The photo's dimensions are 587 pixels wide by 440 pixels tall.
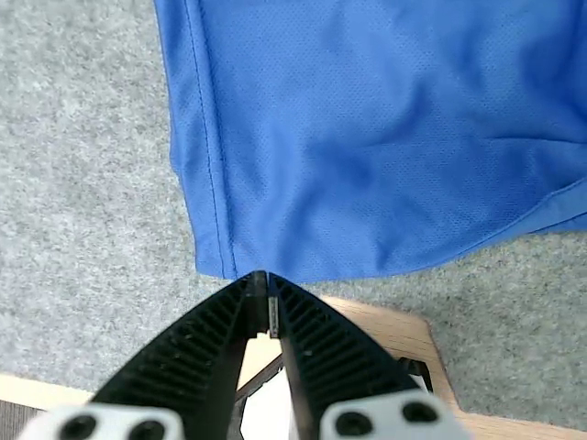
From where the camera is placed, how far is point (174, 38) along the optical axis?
0.18m

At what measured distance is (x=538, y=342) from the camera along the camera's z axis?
0.702 feet

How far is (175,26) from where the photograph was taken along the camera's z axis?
175mm

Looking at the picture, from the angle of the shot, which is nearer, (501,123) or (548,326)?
(501,123)

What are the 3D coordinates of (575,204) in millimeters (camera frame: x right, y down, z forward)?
(133, -5, 190)

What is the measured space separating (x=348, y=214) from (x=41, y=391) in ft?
0.67

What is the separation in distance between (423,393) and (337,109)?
133 millimetres

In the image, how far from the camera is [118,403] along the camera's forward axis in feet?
0.26

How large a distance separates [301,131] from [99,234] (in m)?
0.11

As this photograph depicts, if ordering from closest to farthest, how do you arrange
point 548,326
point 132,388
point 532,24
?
point 132,388
point 532,24
point 548,326

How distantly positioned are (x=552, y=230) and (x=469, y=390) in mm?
95

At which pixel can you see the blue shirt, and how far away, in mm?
[367,128], 186 mm

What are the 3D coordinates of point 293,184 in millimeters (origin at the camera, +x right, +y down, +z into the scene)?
(5, -15, 194)

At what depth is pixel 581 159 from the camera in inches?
7.23

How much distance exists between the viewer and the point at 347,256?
0.20m

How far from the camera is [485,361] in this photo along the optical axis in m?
0.22

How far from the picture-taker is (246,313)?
11.8 centimetres

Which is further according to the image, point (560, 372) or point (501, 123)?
point (560, 372)

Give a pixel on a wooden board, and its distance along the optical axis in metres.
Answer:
(385,335), 0.218 metres
